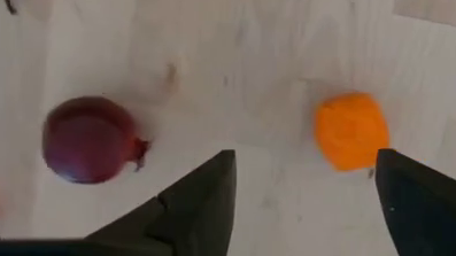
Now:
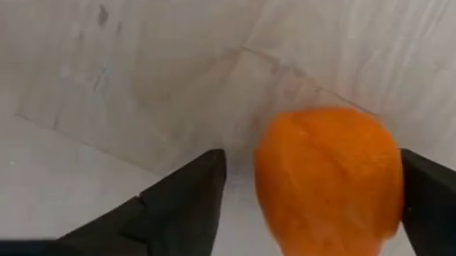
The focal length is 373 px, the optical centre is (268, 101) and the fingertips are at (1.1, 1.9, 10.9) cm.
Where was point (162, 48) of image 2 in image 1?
[254, 88]
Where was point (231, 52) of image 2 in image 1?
[286, 81]
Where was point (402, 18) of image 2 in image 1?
[367, 44]
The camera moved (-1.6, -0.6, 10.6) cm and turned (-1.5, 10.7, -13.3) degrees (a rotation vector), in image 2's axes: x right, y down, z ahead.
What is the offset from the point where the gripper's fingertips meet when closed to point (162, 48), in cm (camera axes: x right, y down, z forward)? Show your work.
Same point in image 1: (254, 88)
Lens distortion: small, but the parallax is too slight for a reliable depth
Estimated depth ~ 9.8 cm
Right of the camera = (x - centre x) * depth / focal length = (162 - 268) * 9.8 / 373 = -2.8 cm
Down from the camera = (y - centre y) * depth / focal length = (48 - 101) * 9.8 / 373 = -1.4 cm
Offset = (right, down, depth) - fingertips = (-2.8, -1.4, 9.8) - (1.1, 1.9, 10.9) = (-3.9, -3.3, -1.1) cm
If I closed now, would that point be between the fingertips? no
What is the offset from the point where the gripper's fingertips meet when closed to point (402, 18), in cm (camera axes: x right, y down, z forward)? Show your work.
Same point in image 1: (367, 44)
Lens distortion: small
Corrected for the turn = (367, 44) rotated by (1.5, -10.7, 13.3) degrees = (307, 52)
Disparity in x = 307 - 402 = -95 px
Pixels from centre = 307 - 268 = 39 px
Depth = (focal length * move right - pixels from centre * move ahead) / disparity = (373 * (-1.6) - 39 * 10.6) / (-95) = (-596.8 - 413.4) / (-95) = -1010.2 / (-95) = 10.6 cm
Right of the camera = (x - centre x) * depth / focal length = (402 - 268) * 10.6 / 373 = 3.8 cm
Down from the camera = (y - centre y) * depth / focal length = (18 - 101) * 10.6 / 373 = -2.4 cm
Offset = (right, down, depth) - fingertips = (3.8, -2.4, 10.6) - (1.1, 1.9, 10.9) = (2.7, -4.3, -0.3) cm
If I closed now, would that point be between the fingertips? no
